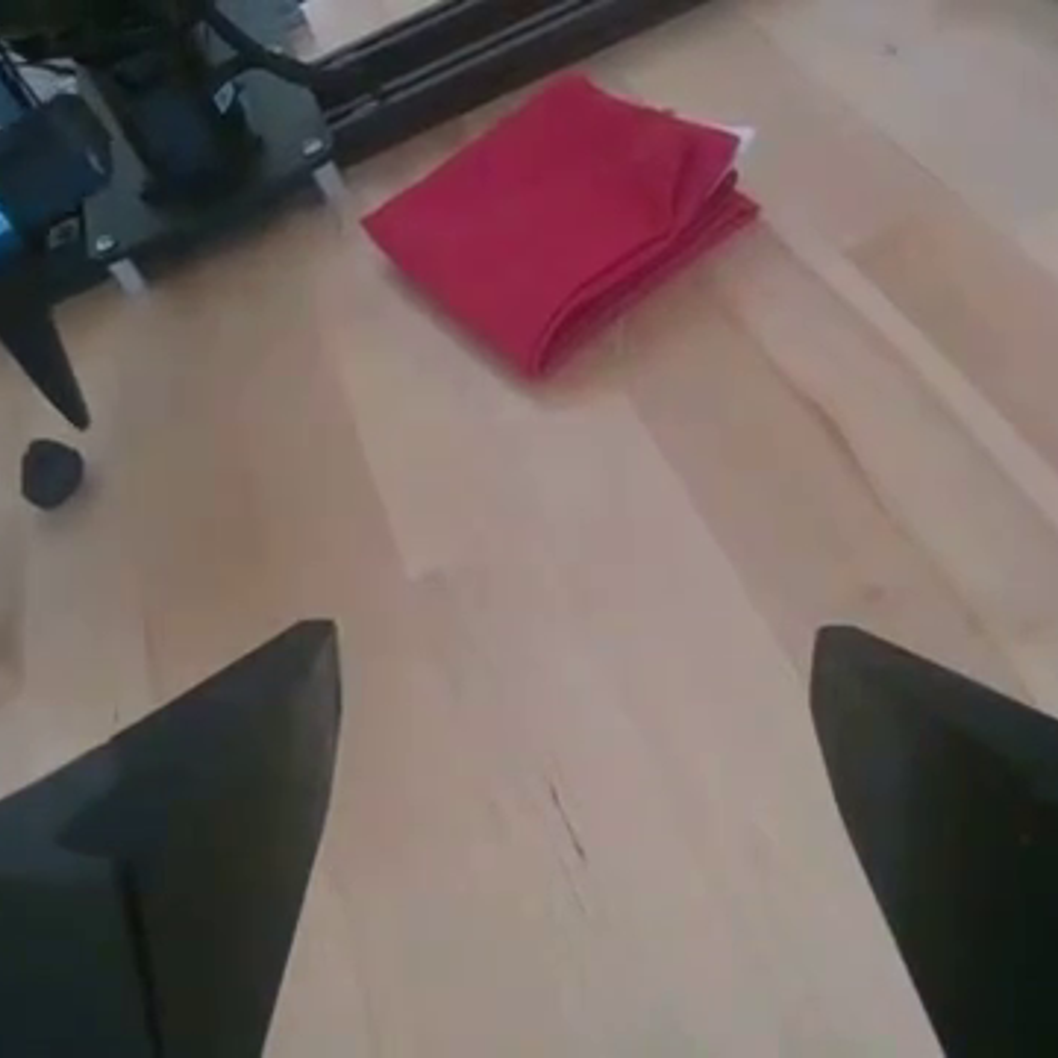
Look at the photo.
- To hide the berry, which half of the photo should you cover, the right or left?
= left
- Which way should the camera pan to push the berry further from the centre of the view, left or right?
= right
